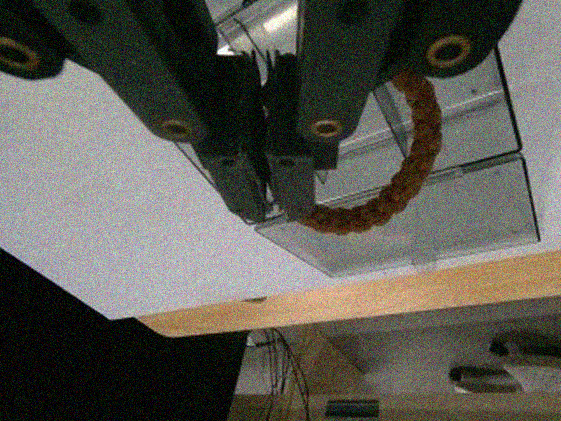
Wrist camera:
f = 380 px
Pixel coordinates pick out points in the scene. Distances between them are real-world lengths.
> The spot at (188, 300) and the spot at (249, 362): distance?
151.9 cm or so.
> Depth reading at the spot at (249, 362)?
It's 187.7 cm away.
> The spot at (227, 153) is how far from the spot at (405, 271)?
Estimated: 30.1 cm.
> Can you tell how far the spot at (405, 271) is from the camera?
About 34.3 cm.
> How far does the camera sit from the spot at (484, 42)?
Somewhere near 5.3 cm.
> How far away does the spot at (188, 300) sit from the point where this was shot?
The spot at (188, 300) sits about 49.3 cm away.
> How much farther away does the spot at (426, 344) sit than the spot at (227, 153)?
160.8 cm farther.
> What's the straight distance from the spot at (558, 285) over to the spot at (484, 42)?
It's about 38.0 cm.
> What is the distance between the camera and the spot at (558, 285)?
Maybe 33.7 cm.
